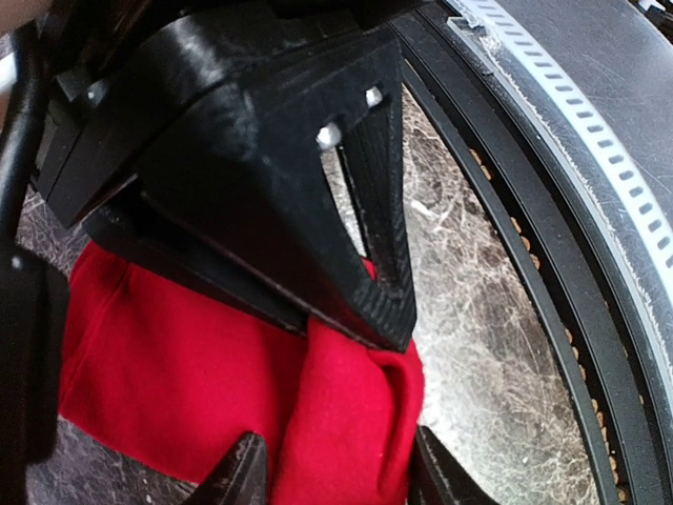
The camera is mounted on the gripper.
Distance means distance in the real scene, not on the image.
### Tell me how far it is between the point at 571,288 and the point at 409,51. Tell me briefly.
Close to 14.5 cm.

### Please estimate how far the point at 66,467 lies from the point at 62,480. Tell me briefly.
Looks like 0.6 cm.

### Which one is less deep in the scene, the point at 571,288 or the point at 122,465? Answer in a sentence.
Pretty sure it's the point at 122,465.

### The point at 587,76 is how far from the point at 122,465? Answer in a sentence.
That's roughly 32.7 cm.

